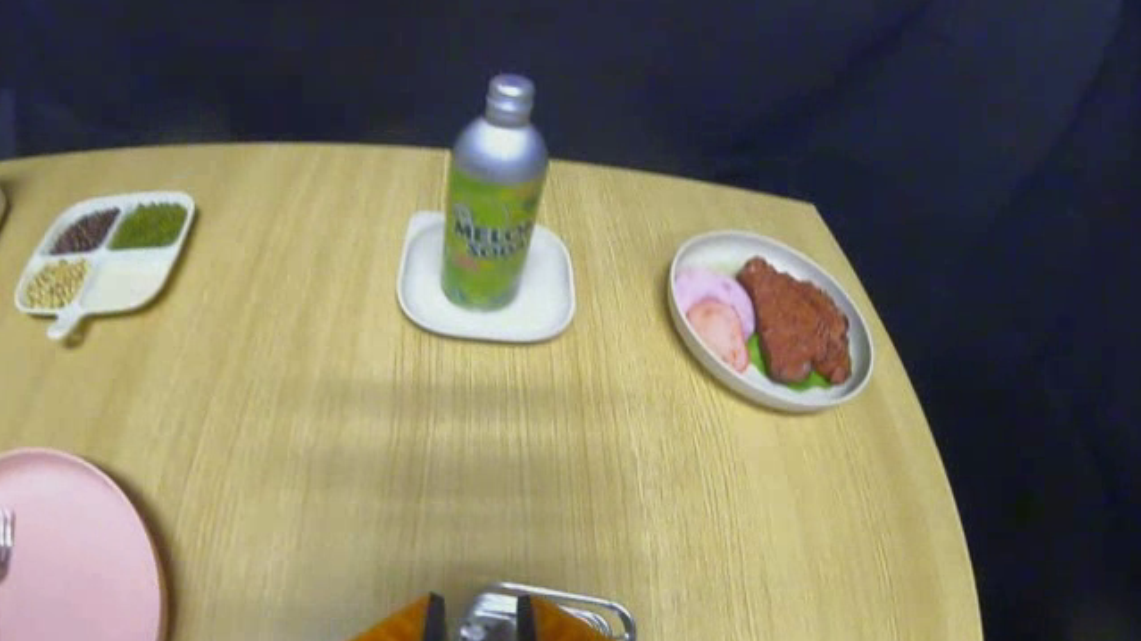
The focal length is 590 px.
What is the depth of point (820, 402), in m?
0.378
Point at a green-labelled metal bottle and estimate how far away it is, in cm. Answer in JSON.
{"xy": [500, 161], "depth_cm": 31.4}
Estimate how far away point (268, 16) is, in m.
0.481
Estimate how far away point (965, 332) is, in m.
0.522
